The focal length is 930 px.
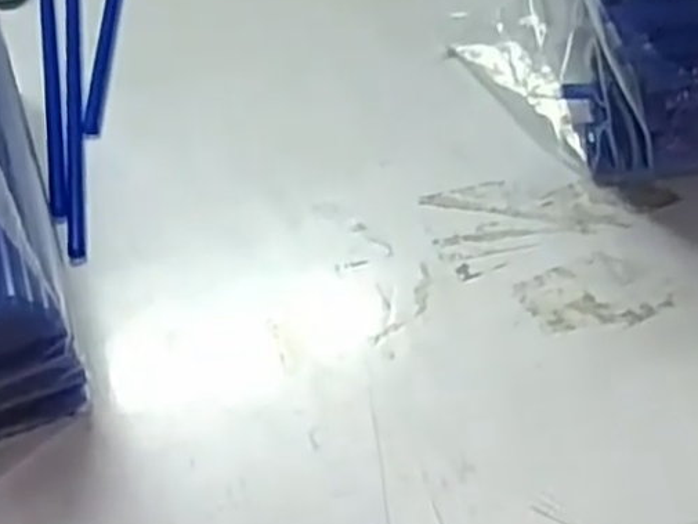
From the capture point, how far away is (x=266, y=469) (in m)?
0.393

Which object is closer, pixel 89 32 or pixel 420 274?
pixel 420 274

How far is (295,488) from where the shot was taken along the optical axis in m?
0.388

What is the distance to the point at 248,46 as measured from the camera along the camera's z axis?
0.546 m

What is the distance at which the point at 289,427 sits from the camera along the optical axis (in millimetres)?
404

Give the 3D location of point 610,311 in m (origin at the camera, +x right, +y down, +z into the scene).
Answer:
(0.122, 0.023, 0.438)

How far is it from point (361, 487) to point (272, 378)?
64mm

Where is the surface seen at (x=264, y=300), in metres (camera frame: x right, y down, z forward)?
(-0.040, 0.018, 0.443)

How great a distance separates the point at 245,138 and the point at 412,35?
0.413 feet

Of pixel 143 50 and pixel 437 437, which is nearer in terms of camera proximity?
pixel 437 437

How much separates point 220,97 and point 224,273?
12.0 cm

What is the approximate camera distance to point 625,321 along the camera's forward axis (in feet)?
1.429

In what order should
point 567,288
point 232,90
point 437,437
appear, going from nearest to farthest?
1. point 437,437
2. point 567,288
3. point 232,90

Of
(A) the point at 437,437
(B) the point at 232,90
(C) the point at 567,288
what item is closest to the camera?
(A) the point at 437,437

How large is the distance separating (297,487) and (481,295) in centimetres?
12.9

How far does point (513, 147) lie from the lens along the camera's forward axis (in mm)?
501

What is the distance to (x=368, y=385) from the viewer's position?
416 millimetres

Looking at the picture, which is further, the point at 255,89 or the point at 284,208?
the point at 255,89

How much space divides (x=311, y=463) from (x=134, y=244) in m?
0.149

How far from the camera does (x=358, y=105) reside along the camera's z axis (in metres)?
0.522

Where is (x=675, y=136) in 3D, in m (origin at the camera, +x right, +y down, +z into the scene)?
(0.151, -0.058, 0.430)

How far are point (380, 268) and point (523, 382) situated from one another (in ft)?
0.288

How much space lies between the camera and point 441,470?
1.284 feet
